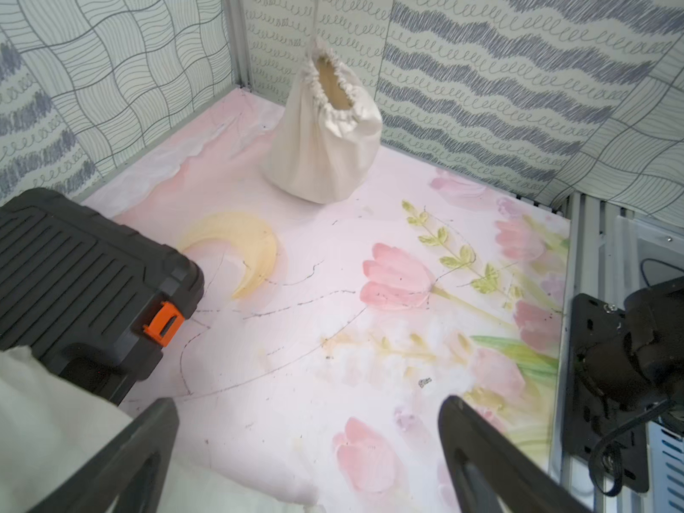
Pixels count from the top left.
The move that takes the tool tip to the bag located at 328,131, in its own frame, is 2.4 cm right, 5.3 cm up and 29.1 cm forward.
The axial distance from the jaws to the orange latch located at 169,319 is 18.9 cm.
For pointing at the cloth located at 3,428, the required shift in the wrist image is down.
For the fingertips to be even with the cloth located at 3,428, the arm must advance 5.5 cm.
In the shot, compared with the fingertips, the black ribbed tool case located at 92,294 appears higher.
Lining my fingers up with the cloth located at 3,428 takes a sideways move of 19.8 cm left.
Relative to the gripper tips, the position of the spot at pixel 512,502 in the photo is lower.
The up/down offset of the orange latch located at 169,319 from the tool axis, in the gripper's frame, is 12.0 cm down.
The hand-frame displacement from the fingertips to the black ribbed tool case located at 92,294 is 22.5 cm left, 8.7 cm down and 18.7 cm forward.
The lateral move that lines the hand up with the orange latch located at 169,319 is 15.3 cm left.
